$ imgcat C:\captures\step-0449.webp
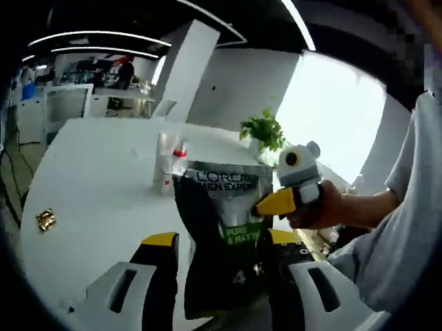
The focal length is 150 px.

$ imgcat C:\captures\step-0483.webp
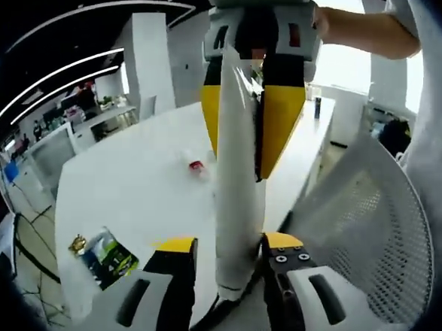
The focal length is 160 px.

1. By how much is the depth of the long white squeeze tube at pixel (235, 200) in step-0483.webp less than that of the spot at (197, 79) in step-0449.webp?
2.60m
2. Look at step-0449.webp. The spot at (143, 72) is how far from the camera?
about 4.23m
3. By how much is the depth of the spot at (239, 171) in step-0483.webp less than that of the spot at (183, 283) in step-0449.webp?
0.14m
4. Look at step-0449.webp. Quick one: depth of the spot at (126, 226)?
about 0.26m
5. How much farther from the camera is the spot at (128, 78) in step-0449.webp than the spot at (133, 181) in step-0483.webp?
2.37m
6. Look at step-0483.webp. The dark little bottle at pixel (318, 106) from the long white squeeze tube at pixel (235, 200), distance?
about 0.95m
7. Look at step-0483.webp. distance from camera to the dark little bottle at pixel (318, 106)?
about 0.75m
